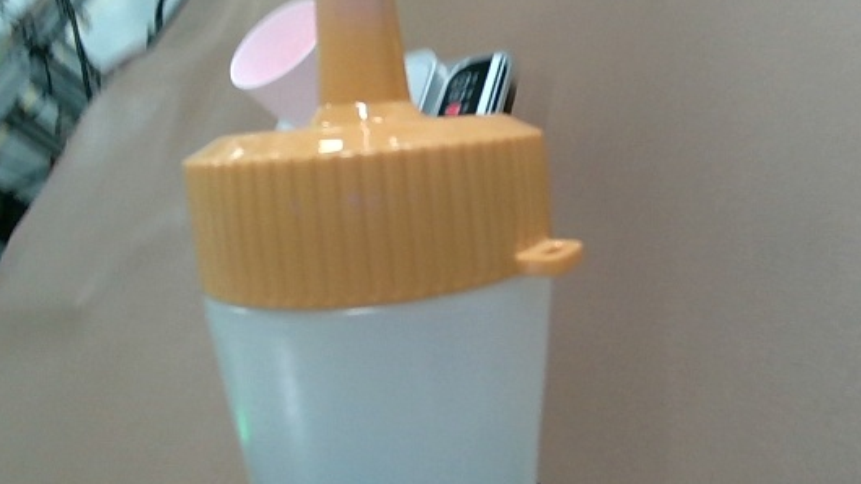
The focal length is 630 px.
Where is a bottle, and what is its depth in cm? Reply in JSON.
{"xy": [377, 255], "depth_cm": 7.7}
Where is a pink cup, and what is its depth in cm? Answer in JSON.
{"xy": [273, 60], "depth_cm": 39.2}
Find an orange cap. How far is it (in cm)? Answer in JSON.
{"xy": [382, 203], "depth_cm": 7.7}
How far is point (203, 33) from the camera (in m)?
0.797
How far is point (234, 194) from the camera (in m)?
0.079
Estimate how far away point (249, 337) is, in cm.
8.5
